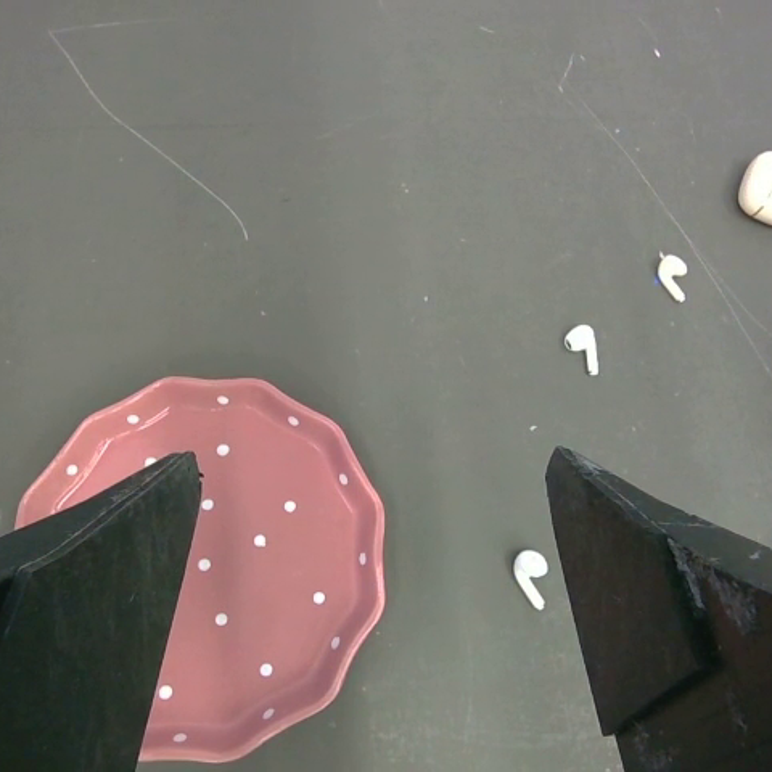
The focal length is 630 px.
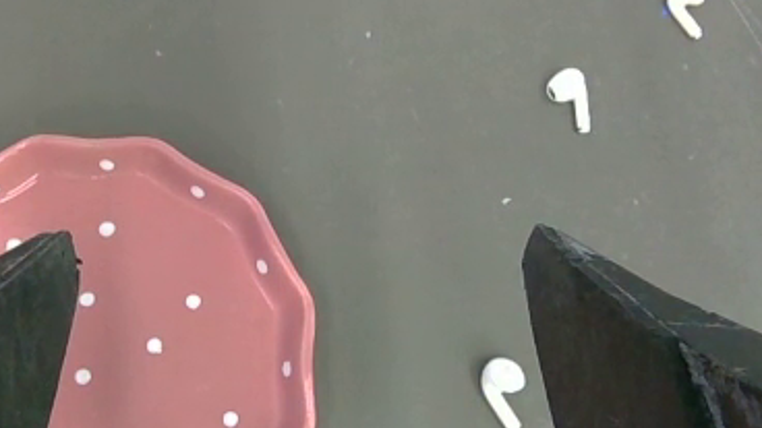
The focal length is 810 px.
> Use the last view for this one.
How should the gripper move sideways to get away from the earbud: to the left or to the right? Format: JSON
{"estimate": "left"}
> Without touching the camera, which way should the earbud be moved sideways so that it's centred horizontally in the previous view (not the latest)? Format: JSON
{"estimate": "left"}
